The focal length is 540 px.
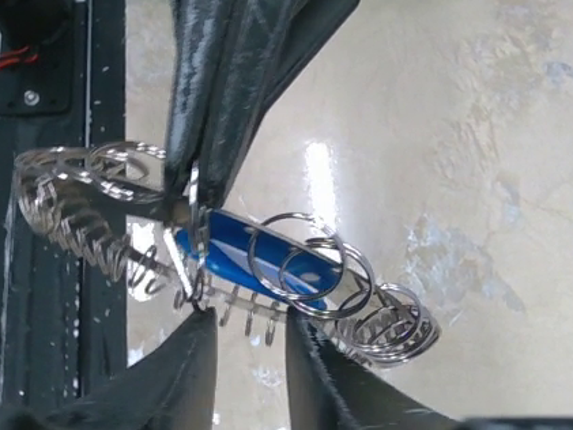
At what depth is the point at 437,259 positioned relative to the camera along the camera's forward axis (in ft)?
1.555

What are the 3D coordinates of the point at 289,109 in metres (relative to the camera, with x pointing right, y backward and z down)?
(0.002, -0.519, -0.100)

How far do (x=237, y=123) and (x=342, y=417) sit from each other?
5.4 centimetres

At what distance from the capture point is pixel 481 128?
1.709ft

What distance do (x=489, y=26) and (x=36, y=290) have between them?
1.650 feet

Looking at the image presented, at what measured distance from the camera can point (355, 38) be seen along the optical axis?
0.551m

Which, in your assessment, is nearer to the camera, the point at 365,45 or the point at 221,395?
the point at 221,395

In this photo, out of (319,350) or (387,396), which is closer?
(387,396)

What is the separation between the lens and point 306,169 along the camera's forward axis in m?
0.498

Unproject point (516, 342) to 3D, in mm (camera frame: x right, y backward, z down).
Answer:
(192, -451, 107)

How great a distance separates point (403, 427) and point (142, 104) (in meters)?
0.491

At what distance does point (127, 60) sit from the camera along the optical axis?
0.532m

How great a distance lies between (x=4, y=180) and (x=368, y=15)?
1.275 feet

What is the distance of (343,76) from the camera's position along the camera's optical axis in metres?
0.535

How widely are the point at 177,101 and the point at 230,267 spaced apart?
4.8 cm

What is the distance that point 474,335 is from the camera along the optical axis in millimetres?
452

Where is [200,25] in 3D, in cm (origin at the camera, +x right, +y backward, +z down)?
(-1.5, -9.5, -3.3)

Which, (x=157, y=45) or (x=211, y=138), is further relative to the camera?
(x=157, y=45)

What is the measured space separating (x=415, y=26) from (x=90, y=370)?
0.451 meters

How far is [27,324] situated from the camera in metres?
0.432

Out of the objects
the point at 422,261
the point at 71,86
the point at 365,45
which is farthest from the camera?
the point at 365,45

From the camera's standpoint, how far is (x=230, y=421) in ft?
1.372

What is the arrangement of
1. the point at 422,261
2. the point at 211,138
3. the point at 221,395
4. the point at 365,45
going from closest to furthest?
1. the point at 211,138
2. the point at 221,395
3. the point at 422,261
4. the point at 365,45
